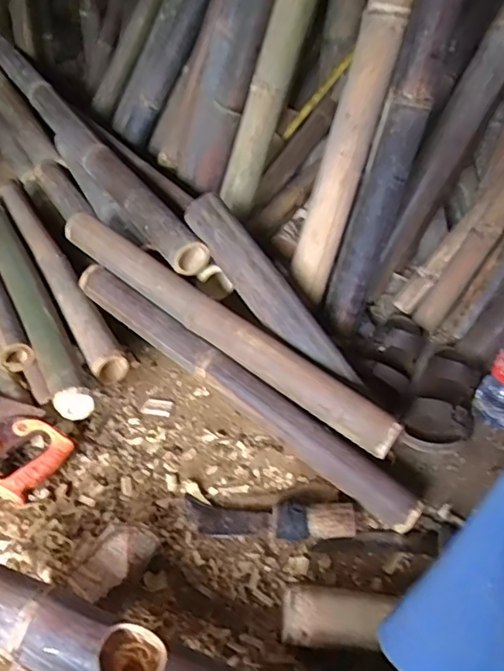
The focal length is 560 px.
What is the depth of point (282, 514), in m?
0.760
